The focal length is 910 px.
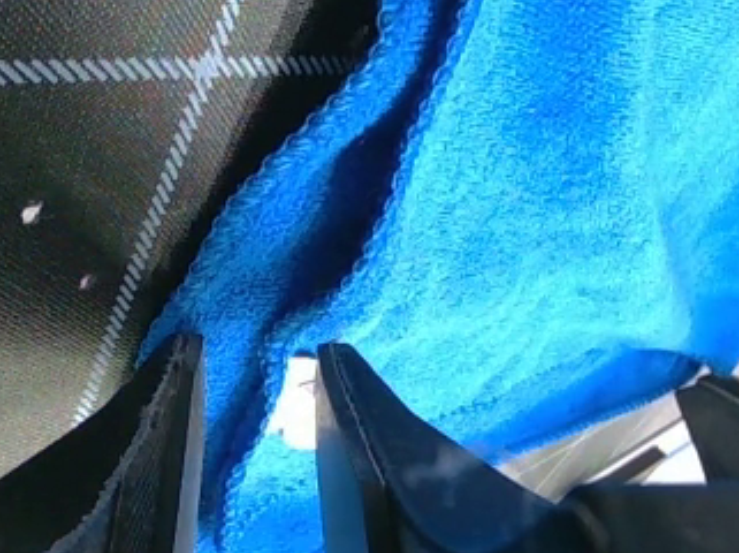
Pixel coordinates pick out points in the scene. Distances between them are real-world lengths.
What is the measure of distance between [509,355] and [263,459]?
8.0 centimetres

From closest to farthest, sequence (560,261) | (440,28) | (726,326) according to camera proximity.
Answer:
(440,28) → (560,261) → (726,326)

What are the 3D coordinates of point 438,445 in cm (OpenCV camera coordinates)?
(0.7, 1.7, 9.5)

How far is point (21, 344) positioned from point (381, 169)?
0.060 meters

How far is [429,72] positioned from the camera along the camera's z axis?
132 mm

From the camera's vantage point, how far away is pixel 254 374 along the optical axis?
6.32 inches

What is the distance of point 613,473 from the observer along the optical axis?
60.2 centimetres

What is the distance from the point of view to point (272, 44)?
0.370 feet

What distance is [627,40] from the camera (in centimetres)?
15.2

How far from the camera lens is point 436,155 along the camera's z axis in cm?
14.6

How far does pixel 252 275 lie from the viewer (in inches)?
5.58

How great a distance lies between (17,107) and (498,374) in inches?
6.79

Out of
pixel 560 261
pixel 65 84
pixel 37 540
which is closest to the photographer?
pixel 37 540

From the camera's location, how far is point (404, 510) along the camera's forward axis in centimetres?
7.5

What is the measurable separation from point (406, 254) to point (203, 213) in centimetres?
4.6

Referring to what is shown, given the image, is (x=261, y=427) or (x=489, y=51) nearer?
(x=489, y=51)

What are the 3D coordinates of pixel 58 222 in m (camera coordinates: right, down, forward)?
(-0.039, -0.007, 0.109)

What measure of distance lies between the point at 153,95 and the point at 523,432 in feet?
0.719

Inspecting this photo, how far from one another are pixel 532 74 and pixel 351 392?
0.066 m

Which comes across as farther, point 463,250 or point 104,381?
point 463,250

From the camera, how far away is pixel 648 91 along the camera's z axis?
0.168m

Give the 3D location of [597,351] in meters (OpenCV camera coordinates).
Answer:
(0.068, 0.022, 0.280)

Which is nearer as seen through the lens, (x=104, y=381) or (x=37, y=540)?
(x=37, y=540)
